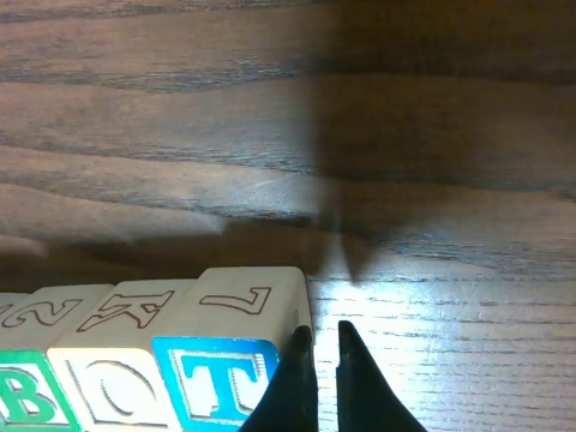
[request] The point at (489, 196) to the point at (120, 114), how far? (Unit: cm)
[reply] 9.4
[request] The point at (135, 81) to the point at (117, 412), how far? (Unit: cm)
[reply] 8.4
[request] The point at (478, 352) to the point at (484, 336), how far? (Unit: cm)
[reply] 0.6
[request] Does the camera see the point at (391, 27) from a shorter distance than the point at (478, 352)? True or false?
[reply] true
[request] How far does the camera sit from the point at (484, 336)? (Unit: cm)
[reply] 10.4
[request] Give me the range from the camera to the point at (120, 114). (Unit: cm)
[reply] 10.3
